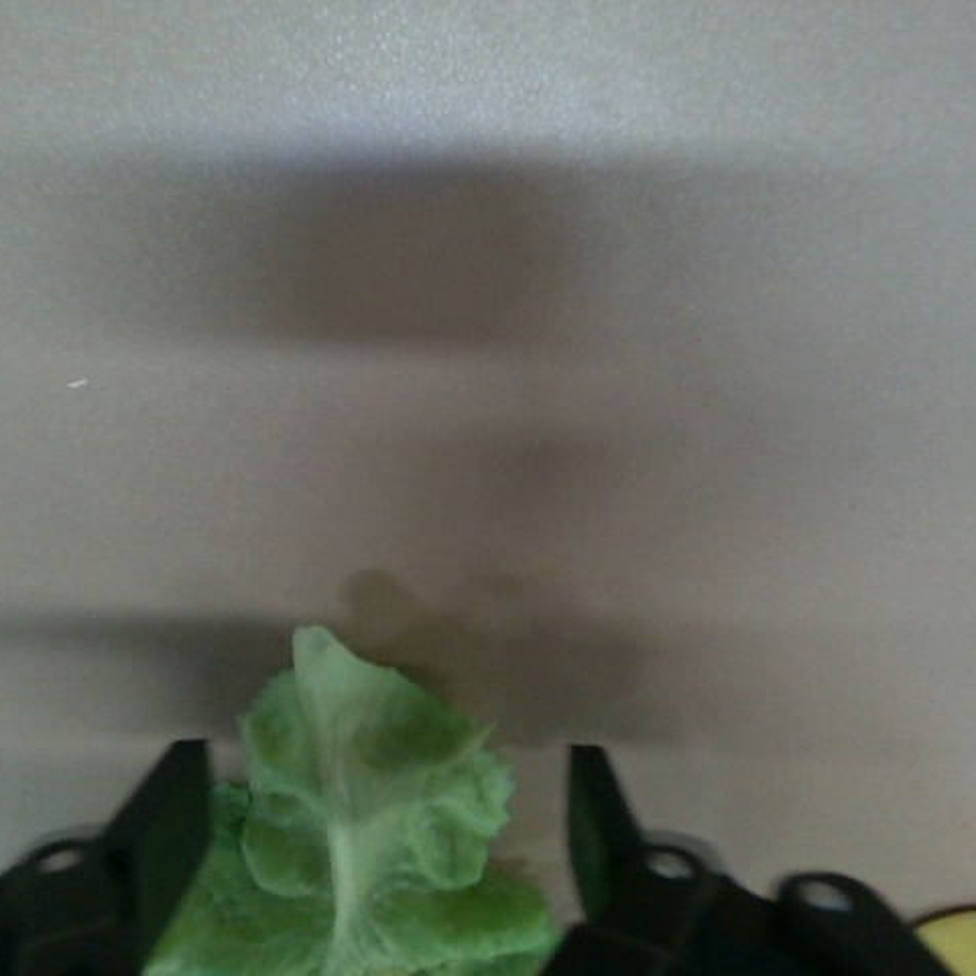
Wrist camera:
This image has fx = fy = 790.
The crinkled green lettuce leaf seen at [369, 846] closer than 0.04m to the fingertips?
Yep.

